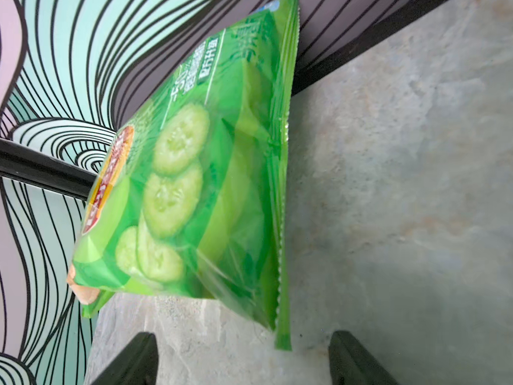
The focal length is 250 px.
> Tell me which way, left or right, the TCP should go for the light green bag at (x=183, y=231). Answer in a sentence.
Measured against the claw, the light green bag at (x=183, y=231) lies left.
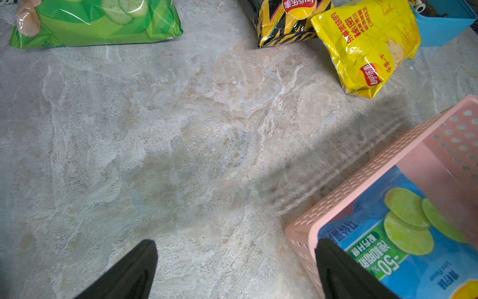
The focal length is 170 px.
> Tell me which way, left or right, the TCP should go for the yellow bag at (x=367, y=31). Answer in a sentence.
Measured against the claw, the yellow bag at (x=367, y=31) lies right.
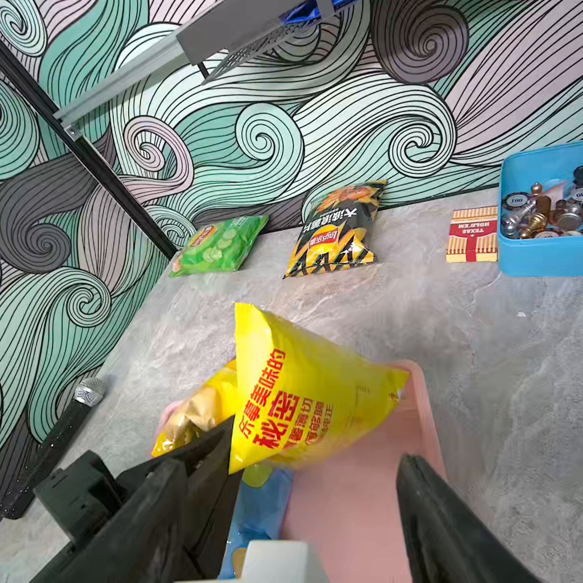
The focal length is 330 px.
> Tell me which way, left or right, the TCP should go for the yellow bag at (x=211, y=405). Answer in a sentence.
Measured against the claw, the yellow bag at (x=211, y=405) lies left.
